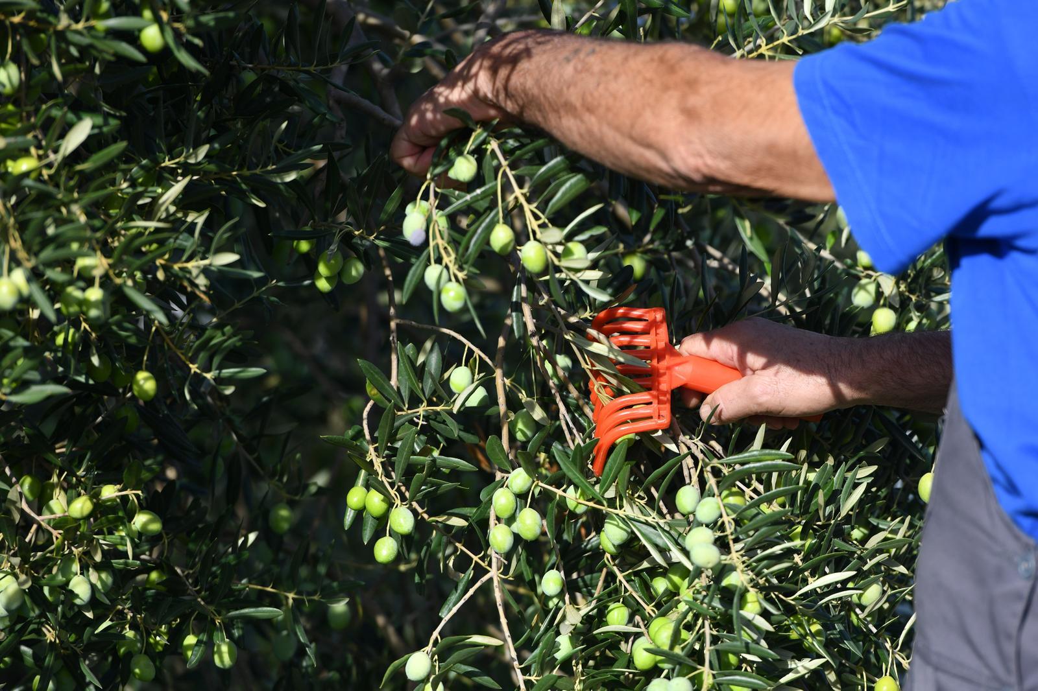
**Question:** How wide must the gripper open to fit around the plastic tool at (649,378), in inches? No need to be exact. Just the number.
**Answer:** 5

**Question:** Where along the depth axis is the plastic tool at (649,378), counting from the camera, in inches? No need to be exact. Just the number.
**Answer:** 40

